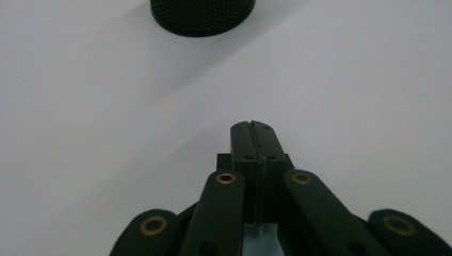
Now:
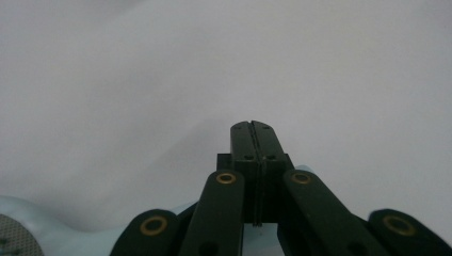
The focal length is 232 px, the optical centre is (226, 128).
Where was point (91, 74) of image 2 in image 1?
[149, 167]
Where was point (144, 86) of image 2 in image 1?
hidden
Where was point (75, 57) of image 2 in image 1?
[133, 143]
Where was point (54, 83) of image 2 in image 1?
[110, 177]
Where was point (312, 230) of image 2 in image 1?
on the gripper
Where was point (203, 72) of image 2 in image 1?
hidden
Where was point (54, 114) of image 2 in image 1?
[108, 220]
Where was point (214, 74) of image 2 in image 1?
hidden
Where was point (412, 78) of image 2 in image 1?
out of view
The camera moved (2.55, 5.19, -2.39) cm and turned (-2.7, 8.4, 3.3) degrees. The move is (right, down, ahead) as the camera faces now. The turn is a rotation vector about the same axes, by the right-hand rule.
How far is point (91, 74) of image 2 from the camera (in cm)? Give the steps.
In image 1: (149, 167)
Lens distortion: small
With the camera's turn undone = (149, 167) rotated by (2.7, -8.4, -3.3) degrees = (112, 163)
Disparity in y = 163 - 74 = 89 px
Pixels from centre = 163 - 128 = 35 px
Depth = (focal length * move down - pixels from centre * move ahead) / disparity = (232 * 5.19 - 35 * (-2.39)) / 89 = (1204.08 - (-83.65)) / 89 = 1287.73 / 89 = 14.5 cm
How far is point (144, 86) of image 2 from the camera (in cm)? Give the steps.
In image 1: hidden, so can't triangulate
Depth ≈ 14.1 cm
